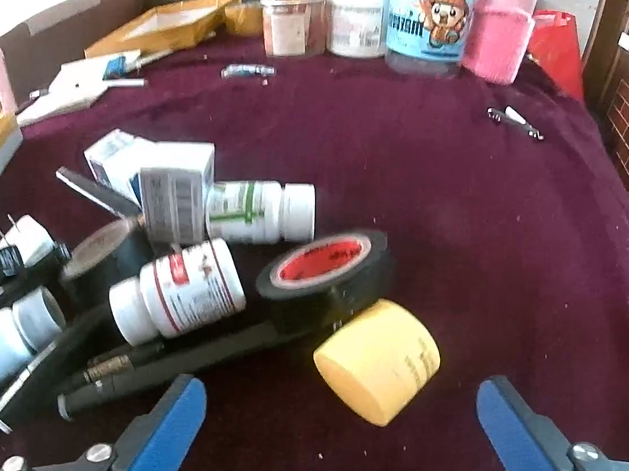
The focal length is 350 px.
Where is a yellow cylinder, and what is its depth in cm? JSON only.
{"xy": [377, 362], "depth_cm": 11.9}
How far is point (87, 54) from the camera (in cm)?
39.9
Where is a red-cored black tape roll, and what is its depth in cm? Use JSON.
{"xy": [326, 265], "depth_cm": 14.7}
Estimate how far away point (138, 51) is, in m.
0.410
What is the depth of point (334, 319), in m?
0.134
